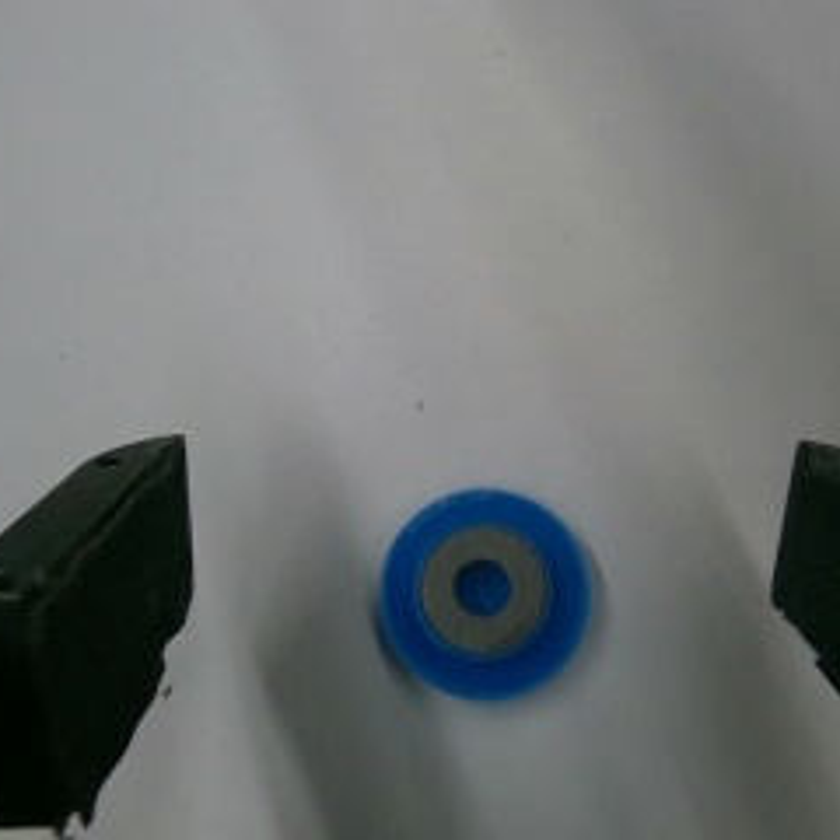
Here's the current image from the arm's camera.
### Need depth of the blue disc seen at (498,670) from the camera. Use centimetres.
10.8 centimetres from the camera.

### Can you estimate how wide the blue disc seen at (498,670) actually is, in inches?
I'd put it at 1.2 inches.

